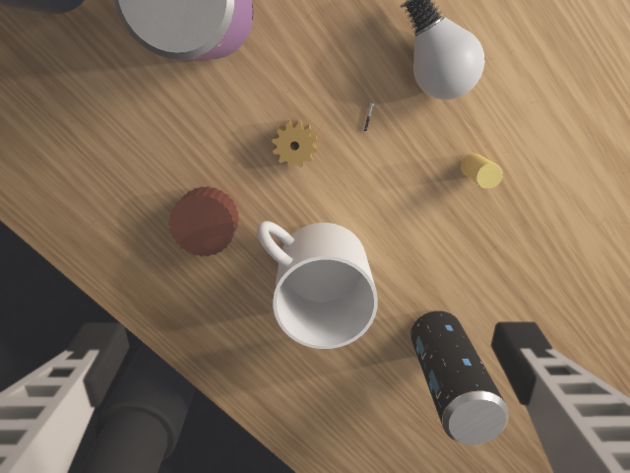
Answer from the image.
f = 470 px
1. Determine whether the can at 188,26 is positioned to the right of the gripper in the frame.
no
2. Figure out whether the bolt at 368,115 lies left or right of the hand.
right
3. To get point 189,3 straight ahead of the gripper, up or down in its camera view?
up
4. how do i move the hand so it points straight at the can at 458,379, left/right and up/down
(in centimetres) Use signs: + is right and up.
[11.9, -19.8]
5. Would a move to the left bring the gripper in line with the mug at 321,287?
no
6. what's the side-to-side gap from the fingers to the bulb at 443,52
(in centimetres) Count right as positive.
10.0
